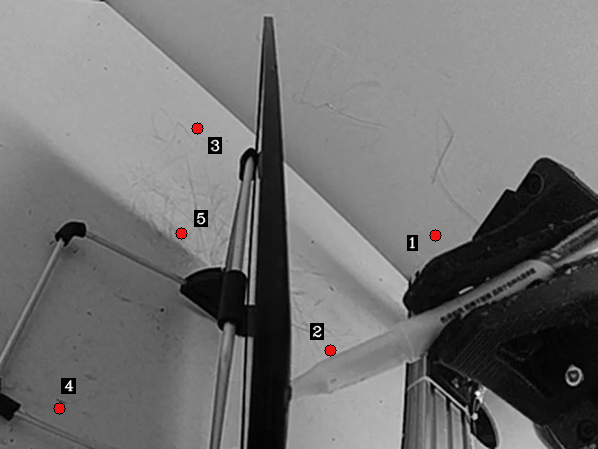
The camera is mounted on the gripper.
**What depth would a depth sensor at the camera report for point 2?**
0.470 m.

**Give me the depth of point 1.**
0.787 m.

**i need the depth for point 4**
0.229 m.

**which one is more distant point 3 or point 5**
Point 3.

